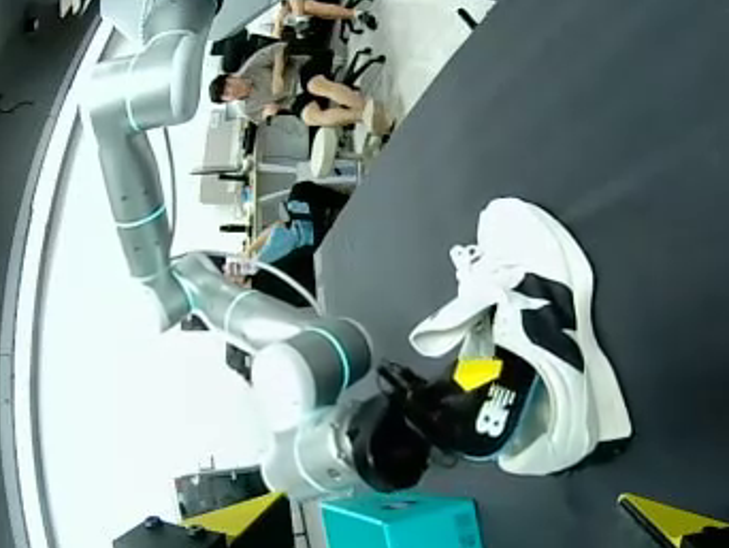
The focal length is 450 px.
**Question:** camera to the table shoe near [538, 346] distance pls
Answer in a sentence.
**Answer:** Along the camera's viewing axis, the table shoe near [538, 346] is 351 mm out.

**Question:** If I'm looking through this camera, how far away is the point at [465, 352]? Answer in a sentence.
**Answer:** From the lens, the point at [465, 352] is about 401 mm away.

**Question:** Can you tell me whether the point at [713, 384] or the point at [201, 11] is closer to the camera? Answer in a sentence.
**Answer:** The point at [713, 384] and the point at [201, 11] differ in depth, and the closer of them is the point at [713, 384].

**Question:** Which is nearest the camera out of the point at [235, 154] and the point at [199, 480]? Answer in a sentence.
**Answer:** Out of the point at [235, 154] and the point at [199, 480], closest to the camera is the point at [199, 480].

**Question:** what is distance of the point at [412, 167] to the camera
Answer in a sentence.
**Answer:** In camera coordinates, the point at [412, 167] has a depth of 768 mm.

